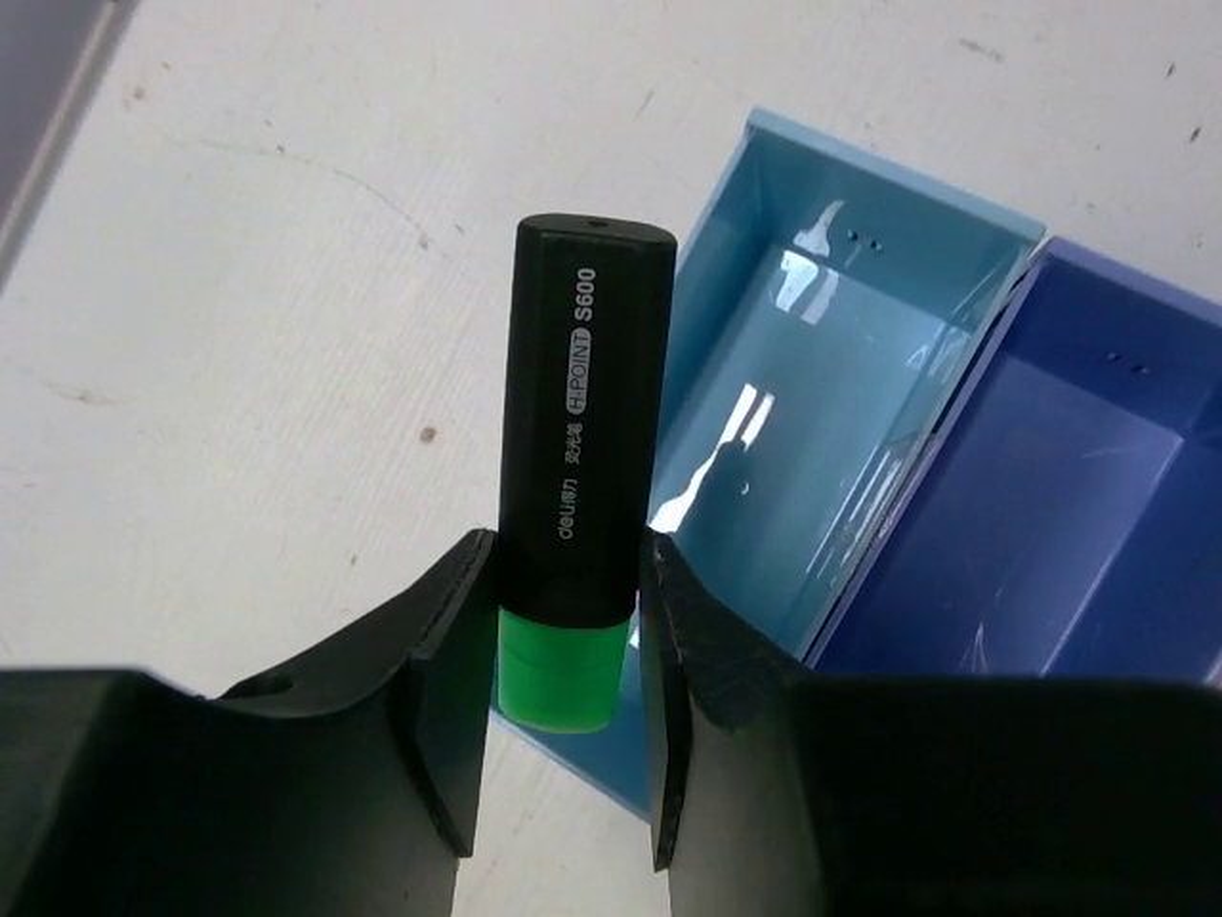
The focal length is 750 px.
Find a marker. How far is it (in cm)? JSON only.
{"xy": [592, 277], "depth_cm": 12.0}
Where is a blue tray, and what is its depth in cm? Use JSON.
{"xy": [1051, 545], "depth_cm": 22.6}
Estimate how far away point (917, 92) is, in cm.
24.5
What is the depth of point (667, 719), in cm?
7.6
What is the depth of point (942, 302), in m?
0.226
